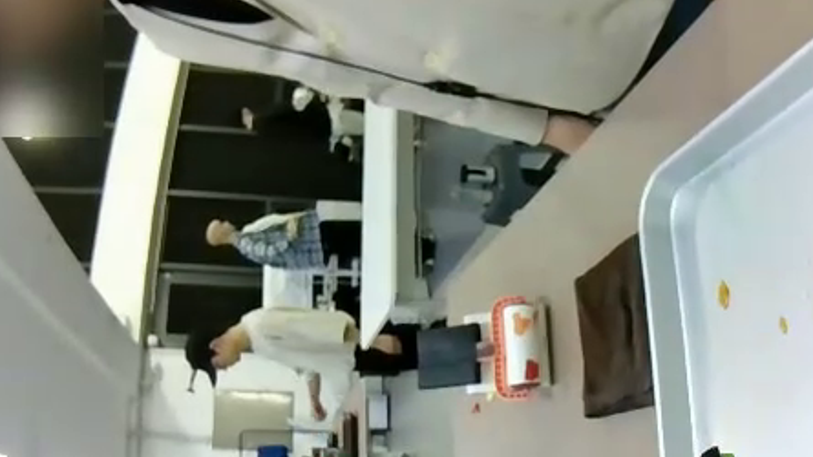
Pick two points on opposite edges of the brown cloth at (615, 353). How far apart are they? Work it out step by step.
Physical span ≈ 16.4 cm
Opposite edges: (607, 257), (620, 412)
Span in the image = √((620 − 607)² + (412 − 257)²) = 156 px
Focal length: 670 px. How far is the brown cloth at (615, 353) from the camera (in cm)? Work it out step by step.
Depth = focal length × physical span ÷ span in the image = 670 × 16.4 ÷ 156 = 70.4 cm
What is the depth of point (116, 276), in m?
4.81
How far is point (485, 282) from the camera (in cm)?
111.7
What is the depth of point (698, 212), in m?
0.56
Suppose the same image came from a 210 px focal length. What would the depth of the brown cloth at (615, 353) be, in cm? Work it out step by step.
Depth = focal length × physical span ÷ span in the image = 210 × 16.4 ÷ 156 = 22.1 cm
